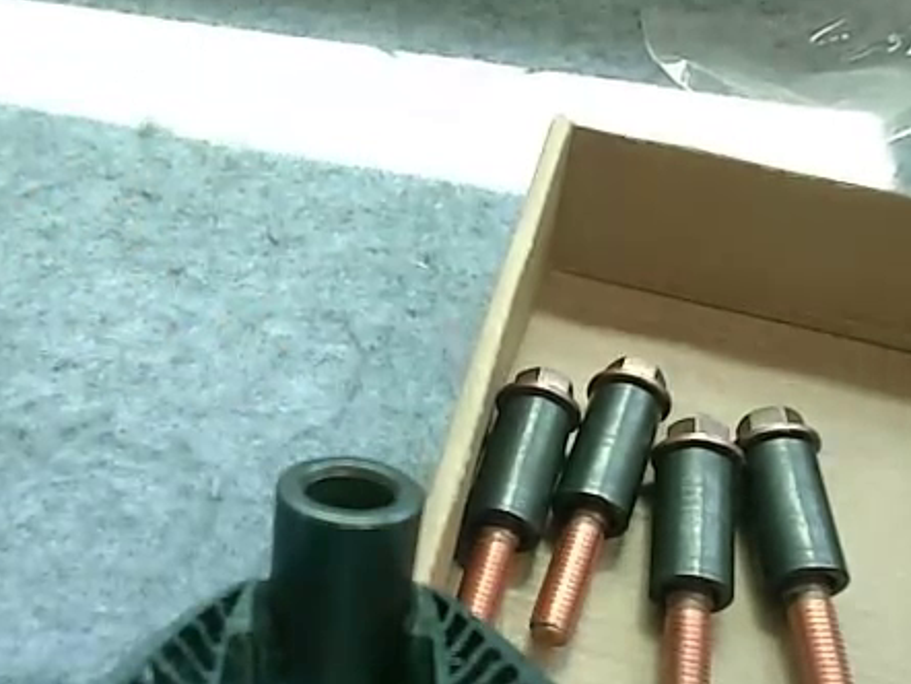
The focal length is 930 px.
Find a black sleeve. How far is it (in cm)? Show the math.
Position in the image: (345, 588)
Edges: (271, 599), (408, 613)
Span in pixels = sqrt((408 - 271)^2 + (613 - 599)^2) = 138 px
Physical span: about 1.8 cm
Distance = focal length * physical span / span in pixels = 930 * 1.8 / 138 = 12.1 cm
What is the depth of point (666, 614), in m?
0.201
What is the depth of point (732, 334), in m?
0.259
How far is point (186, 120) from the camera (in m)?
0.306
